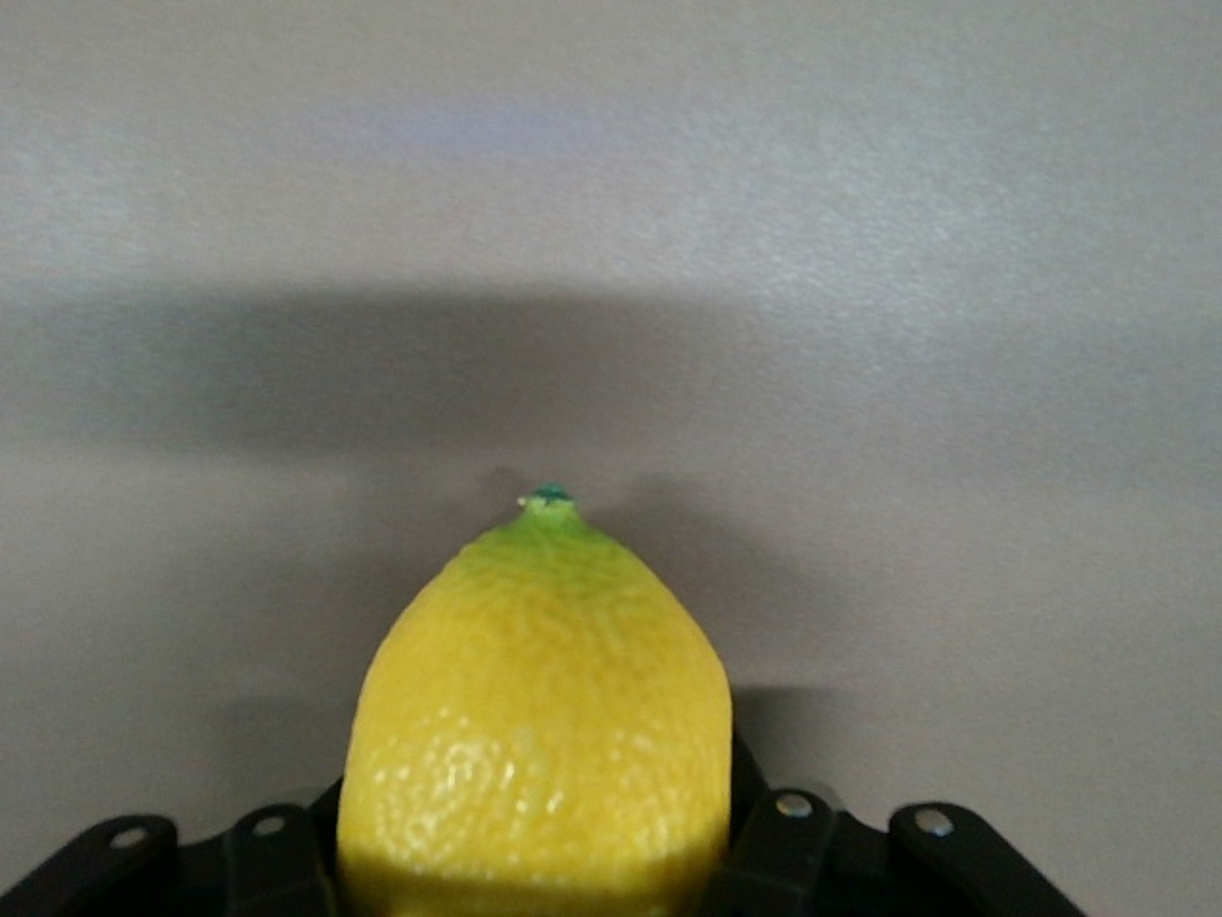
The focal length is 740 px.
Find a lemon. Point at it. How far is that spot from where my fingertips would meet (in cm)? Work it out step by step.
Where the fingertips would meet: at (567, 730), depth ~ 16.4 cm
Lemon: at (537, 772), depth ~ 9.5 cm
Forward = object depth - fingertip depth = 9.5 - 16.4 = -6.9 cm
Right of the fingertips ~ 0.1 cm
Down from the fingertips ~ -1.9 cm
Total distance = sqrt(forward**2 + right**2 + down**2) = sqrt((-6.9)**2 + 0.1**2 + (-1.9)**2) = 7.2 cm
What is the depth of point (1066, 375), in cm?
13.5
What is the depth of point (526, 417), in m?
0.138
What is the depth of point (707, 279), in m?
0.132
